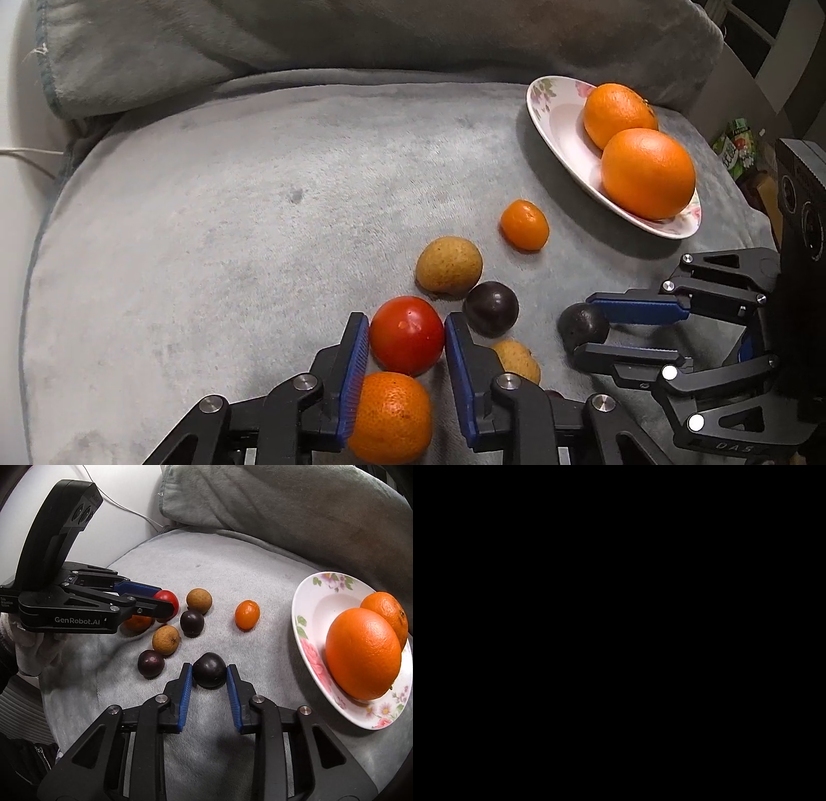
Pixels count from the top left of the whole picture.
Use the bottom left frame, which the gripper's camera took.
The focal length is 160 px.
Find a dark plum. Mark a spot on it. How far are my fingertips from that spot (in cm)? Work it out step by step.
Where the fingertips would meet: pixel (208, 671), depth ≈ 12.9 cm
Dark plum: pixel (209, 673), depth ≈ 11.1 cm
Forward = object depth - fingertip depth = 11.1 - 12.9 = -1.8 cm
Right of the fingertips ≈ 0.1 cm
Down from the fingertips ≈ -0.4 cm
Distance = √(forward² + right² + down²) = √((-1.8)² + 0.1² + (-0.4)²) = 1.8 cm
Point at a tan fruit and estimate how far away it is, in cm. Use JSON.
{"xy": [166, 639], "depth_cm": 13.4}
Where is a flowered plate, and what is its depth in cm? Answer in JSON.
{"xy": [310, 610], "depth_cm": 12.8}
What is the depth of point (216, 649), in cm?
14.1
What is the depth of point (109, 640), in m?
0.161
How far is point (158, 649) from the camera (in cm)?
13.4
